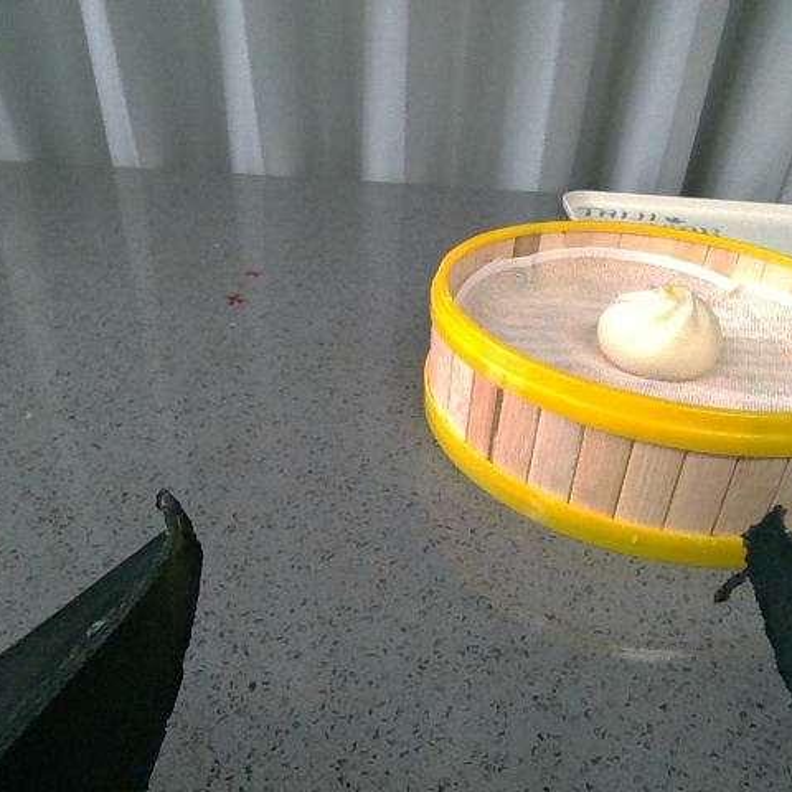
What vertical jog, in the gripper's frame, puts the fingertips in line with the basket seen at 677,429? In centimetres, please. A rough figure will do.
down: 5 cm
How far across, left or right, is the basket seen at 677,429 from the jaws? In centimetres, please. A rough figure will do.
right: 8 cm
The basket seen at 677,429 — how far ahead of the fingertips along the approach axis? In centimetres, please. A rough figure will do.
approx. 11 cm
